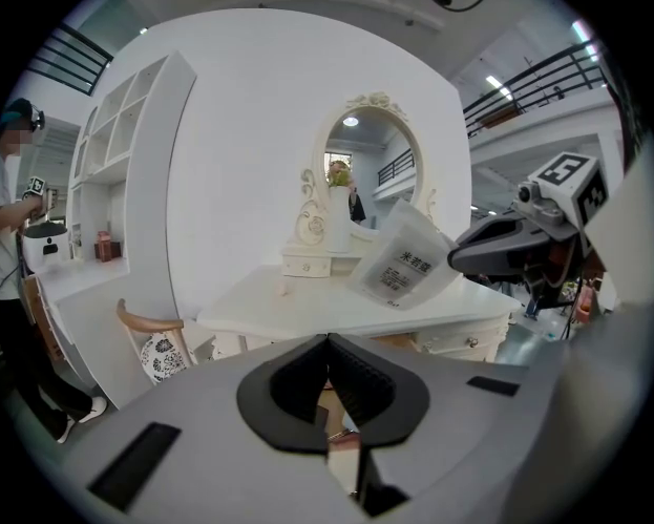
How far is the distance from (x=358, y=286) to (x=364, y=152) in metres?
0.688

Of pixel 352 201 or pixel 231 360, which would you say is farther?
pixel 352 201

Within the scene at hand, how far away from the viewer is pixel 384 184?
2.194 feet

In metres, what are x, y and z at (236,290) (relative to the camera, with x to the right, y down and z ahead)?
(-0.253, 0.080, 0.405)

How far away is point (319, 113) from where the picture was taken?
54.4 centimetres

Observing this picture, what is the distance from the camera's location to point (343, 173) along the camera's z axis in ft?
1.634

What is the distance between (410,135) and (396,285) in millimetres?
812

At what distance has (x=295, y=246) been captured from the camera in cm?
64.3

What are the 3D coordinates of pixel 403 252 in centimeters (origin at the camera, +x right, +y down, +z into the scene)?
(8.2, -1.0, 15.9)

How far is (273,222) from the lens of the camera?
647mm

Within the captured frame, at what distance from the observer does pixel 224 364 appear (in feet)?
0.221

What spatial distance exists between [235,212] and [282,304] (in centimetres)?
51.5

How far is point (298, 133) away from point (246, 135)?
243 millimetres

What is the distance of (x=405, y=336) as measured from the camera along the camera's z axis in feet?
1.101

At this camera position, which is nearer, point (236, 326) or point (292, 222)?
point (236, 326)

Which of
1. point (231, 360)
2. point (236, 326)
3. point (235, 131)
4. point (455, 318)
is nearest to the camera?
point (231, 360)

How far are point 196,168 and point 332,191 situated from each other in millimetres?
675

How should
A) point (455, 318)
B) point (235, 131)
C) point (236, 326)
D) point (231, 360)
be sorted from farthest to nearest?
point (235, 131), point (455, 318), point (236, 326), point (231, 360)

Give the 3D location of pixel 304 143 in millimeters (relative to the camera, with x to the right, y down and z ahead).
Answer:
(-94, -506, 577)

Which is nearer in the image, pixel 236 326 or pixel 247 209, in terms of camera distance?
pixel 236 326

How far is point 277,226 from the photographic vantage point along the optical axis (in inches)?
25.62

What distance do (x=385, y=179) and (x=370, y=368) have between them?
78.2 centimetres

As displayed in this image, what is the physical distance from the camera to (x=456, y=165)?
0.636 m
